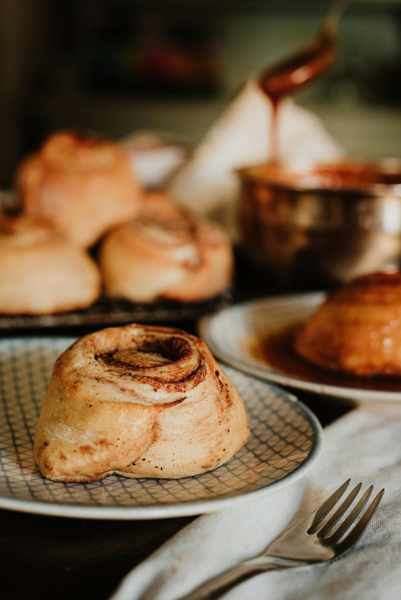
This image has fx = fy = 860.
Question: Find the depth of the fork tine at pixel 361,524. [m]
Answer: 0.375 meters from the camera.

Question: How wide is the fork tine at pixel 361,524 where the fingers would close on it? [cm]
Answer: Around 0.4 centimeters, I'd say.

